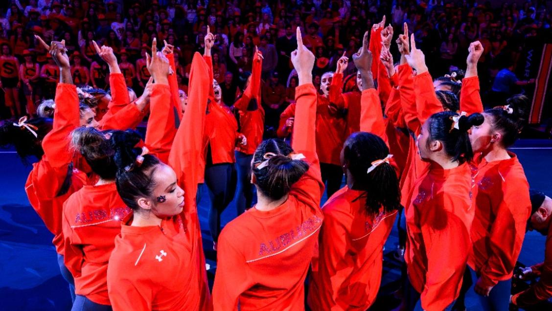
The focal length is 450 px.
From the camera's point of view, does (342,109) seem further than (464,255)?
Yes

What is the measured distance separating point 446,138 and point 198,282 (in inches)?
56.2

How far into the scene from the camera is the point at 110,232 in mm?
2213

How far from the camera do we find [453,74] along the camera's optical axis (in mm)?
3842

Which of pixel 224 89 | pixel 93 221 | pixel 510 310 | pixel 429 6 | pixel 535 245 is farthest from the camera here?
pixel 429 6

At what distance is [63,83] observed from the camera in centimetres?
239

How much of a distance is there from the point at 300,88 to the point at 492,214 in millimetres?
1402

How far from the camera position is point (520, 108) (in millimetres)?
2775

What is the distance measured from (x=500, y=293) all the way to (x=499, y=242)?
322 mm

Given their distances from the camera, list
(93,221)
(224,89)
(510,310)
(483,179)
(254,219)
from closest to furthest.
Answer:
(254,219)
(93,221)
(483,179)
(510,310)
(224,89)

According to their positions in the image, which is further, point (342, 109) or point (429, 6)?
point (429, 6)

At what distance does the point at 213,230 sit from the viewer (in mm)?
4359

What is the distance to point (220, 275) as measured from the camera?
5.95ft

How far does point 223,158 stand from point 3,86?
24.8 feet

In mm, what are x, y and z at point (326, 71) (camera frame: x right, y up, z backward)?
(1088, 1826, -9703)

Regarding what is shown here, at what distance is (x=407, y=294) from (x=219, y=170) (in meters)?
2.13

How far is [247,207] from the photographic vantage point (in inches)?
191

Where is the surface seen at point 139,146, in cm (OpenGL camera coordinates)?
(-71, 5, -234)

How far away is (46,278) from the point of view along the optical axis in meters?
3.89

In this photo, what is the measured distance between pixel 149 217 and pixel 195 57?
2.64 ft

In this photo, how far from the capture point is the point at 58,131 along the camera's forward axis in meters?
2.35

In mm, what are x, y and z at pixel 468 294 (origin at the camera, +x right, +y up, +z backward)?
(1552, -1119, -3613)
